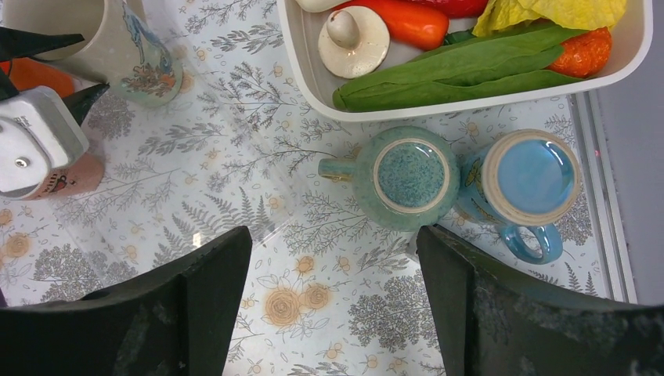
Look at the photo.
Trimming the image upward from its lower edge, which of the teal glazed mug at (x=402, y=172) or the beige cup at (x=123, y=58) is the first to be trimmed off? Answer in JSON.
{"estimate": "the teal glazed mug"}

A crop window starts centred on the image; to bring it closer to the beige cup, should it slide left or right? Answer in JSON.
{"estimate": "left"}

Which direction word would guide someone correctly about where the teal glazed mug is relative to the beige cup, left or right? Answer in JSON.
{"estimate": "right"}

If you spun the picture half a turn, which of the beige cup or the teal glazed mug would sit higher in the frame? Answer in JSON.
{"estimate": "the teal glazed mug"}

